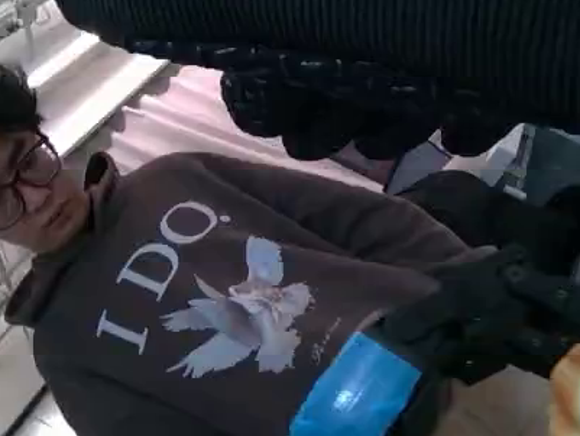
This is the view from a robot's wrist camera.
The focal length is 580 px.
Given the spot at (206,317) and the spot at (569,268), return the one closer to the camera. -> the spot at (206,317)
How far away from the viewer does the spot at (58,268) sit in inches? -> 28.4 in
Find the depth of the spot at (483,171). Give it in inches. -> 56.3 in
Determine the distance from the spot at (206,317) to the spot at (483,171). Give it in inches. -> 39.3 in
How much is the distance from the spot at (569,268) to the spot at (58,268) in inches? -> 46.9 in
